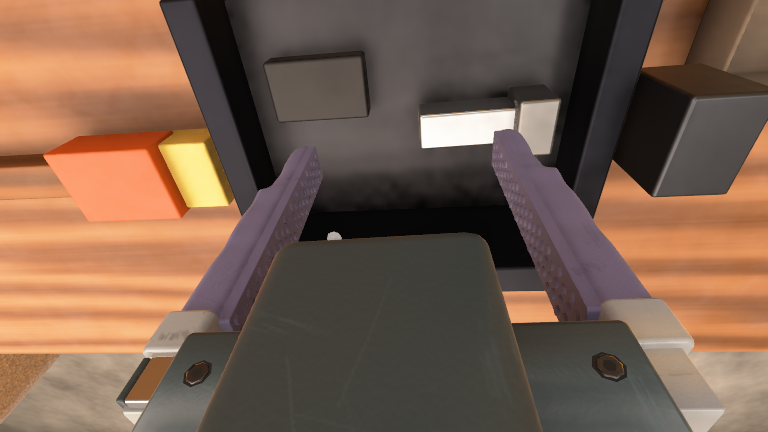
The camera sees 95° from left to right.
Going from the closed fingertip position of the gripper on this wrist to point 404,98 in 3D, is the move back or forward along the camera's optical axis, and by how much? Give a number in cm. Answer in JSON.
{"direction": "forward", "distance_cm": 4.5}

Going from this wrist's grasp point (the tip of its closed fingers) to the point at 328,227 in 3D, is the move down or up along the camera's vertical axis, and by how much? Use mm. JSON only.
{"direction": "down", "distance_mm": 37}

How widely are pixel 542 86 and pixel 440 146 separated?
6.5 centimetres

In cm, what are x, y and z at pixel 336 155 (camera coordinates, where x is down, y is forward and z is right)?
(-4.0, 23.5, -3.2)

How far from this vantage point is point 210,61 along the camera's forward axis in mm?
176

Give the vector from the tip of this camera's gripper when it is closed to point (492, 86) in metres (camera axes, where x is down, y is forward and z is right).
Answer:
(-0.046, 0.039, 0.053)

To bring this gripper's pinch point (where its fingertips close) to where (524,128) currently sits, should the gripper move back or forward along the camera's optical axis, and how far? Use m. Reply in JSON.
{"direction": "forward", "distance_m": 0.024}

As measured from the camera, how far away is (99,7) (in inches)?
9.12

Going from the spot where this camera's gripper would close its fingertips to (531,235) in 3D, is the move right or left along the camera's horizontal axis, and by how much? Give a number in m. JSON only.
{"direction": "right", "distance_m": 0.037}

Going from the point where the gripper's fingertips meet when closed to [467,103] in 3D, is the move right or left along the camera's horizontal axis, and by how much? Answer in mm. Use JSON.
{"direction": "right", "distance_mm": 39}

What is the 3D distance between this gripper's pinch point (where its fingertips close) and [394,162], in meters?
0.071

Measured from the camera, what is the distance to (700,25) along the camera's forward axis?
8.54 inches

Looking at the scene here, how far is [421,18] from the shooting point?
186 mm

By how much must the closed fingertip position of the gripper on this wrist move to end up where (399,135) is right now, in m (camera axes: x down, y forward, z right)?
(-0.023, 0.059, 0.001)

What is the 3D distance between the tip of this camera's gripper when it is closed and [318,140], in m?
0.085

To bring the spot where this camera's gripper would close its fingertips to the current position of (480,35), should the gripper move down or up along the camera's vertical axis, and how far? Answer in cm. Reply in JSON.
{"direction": "up", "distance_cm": 6.8}

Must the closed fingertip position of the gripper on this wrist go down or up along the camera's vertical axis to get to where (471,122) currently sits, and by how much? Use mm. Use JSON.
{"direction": "up", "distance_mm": 23}

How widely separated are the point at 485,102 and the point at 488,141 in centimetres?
2.2

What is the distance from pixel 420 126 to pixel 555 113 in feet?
0.231

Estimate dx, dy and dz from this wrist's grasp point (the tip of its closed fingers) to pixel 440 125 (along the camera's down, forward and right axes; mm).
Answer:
(-22, 32, 22)
